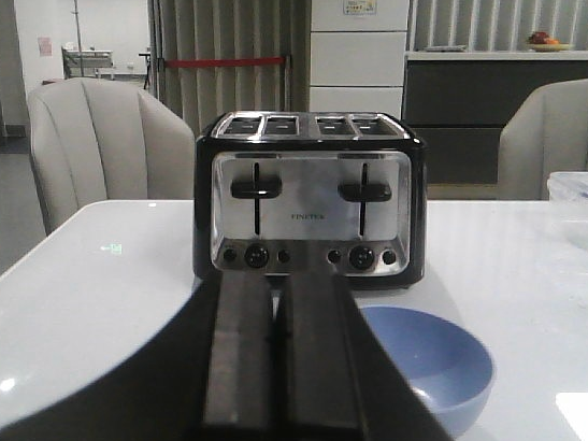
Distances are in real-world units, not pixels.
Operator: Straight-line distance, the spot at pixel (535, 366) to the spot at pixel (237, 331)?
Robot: about 0.461 m
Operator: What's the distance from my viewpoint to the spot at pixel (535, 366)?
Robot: about 0.483 m
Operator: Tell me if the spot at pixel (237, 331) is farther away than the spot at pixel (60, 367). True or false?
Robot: false
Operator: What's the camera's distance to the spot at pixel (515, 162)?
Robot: about 1.646 m
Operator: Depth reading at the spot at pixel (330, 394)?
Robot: about 0.079 m
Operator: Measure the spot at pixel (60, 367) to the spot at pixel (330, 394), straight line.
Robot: about 0.455 m
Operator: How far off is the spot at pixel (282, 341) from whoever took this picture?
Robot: about 0.094 m
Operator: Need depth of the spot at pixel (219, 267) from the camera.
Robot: about 0.591 m
